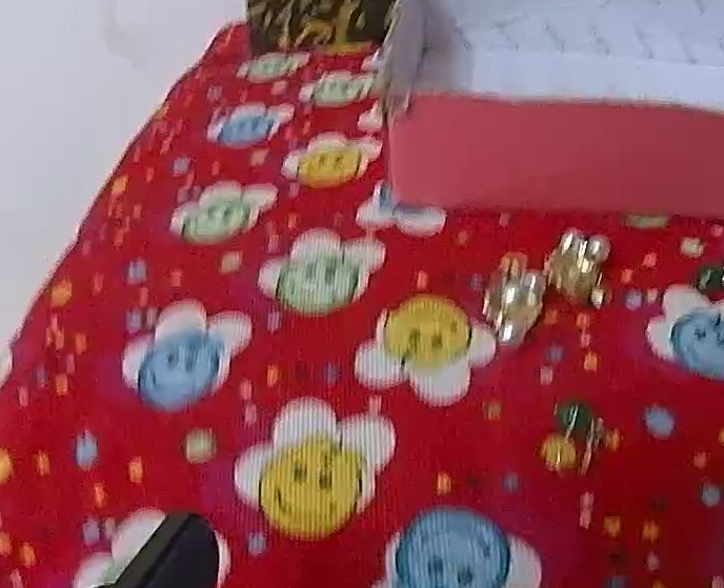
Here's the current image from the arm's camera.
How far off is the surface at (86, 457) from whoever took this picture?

0.168 metres.

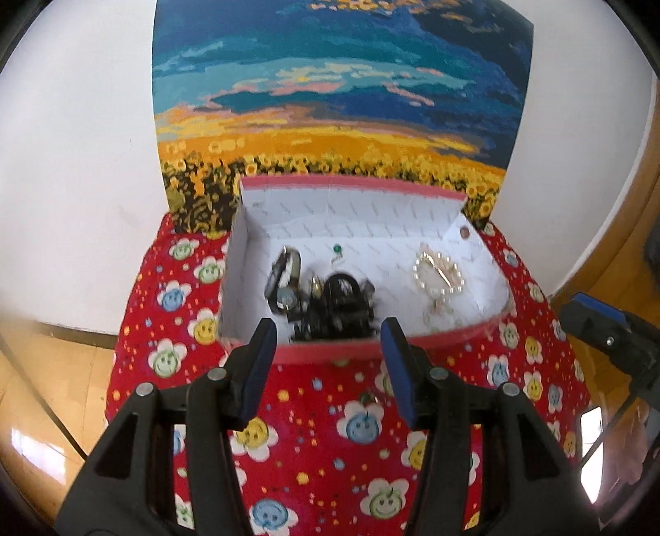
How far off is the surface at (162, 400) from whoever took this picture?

0.062 metres.

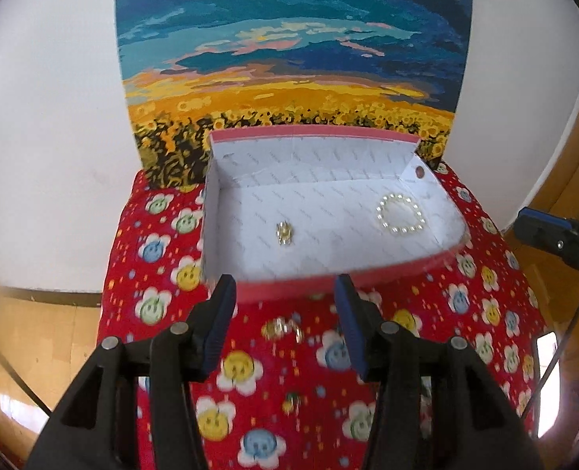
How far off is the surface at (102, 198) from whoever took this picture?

0.348 metres.

